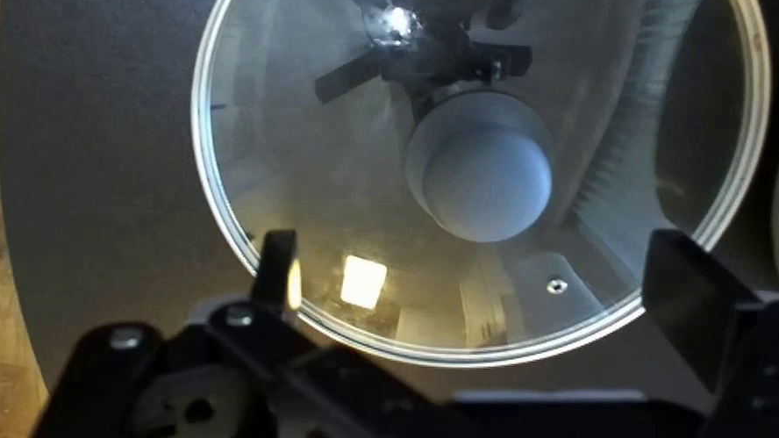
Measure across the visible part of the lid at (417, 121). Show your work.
True size ~ 26.5 cm
Opposite edges: (192, 121), (765, 121)
Apparent size = 765 - 192 = 573 px
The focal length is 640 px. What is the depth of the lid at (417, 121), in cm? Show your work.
Depth = focal length * true size / apparent size = 640 * 26.5 / 573 = 29.6 cm
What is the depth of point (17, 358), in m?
1.39
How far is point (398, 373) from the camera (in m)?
0.39
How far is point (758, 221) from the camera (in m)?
0.33
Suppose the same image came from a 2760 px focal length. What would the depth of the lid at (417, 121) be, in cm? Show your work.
Depth = focal length * true size / apparent size = 2760 * 26.5 / 573 = 127.6 cm
